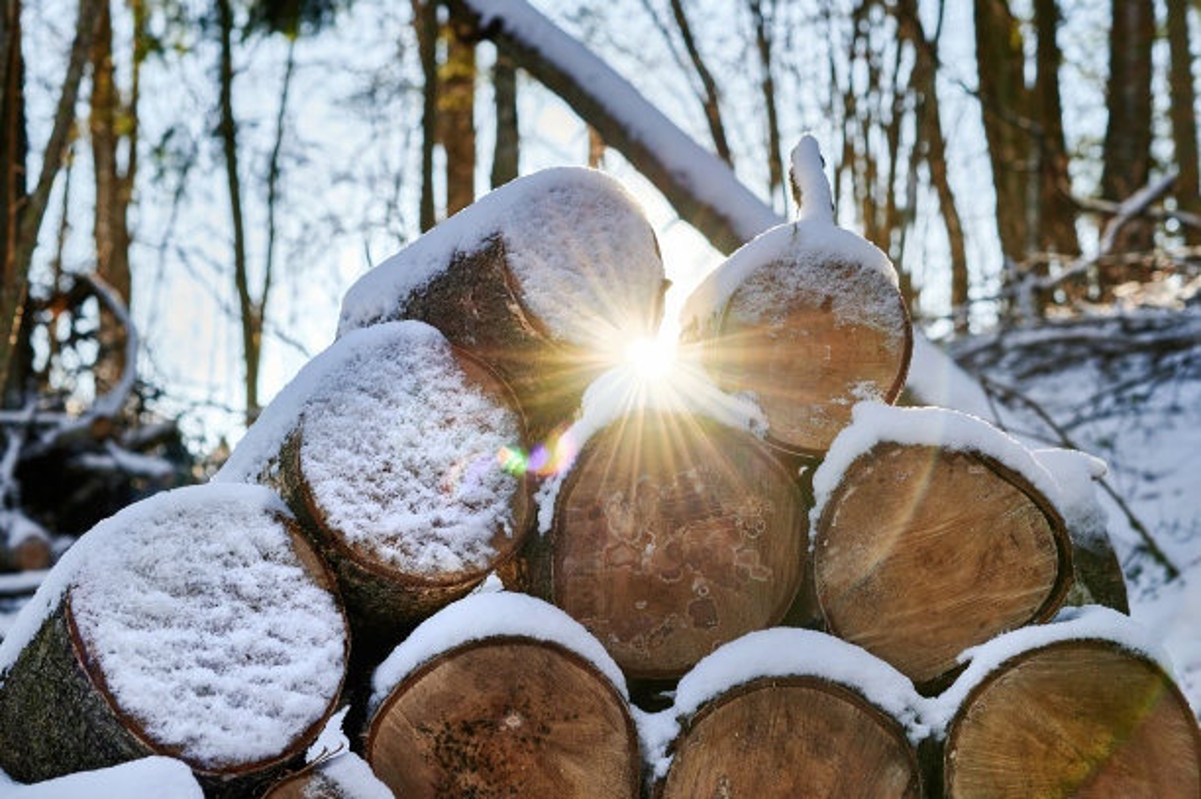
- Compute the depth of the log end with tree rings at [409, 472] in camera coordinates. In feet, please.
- 5.2 feet.
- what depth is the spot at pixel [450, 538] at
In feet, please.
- 5.2 feet.
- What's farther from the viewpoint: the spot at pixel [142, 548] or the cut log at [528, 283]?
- The cut log at [528, 283].
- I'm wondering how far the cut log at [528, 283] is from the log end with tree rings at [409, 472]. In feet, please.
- 1.0 feet.
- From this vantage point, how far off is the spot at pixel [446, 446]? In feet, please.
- 5.3 feet.
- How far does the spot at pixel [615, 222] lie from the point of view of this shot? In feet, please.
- 5.8 feet.
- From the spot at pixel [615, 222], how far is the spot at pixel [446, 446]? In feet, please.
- 1.4 feet.
